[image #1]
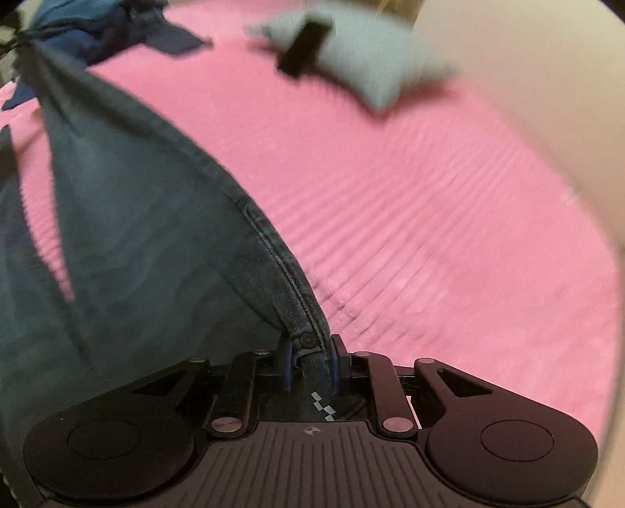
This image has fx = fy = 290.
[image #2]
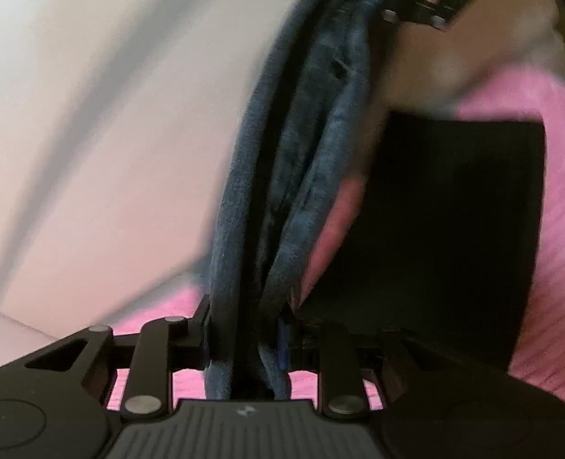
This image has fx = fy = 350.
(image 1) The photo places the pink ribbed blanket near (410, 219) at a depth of 39.1 centimetres.
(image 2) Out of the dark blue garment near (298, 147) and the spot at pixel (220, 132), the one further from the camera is the spot at pixel (220, 132).
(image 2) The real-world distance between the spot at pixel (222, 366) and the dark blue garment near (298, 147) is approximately 8.1 centimetres.
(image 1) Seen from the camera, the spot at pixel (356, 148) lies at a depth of 44.1 centimetres.
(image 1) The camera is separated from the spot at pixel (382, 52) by 45.9 centimetres.
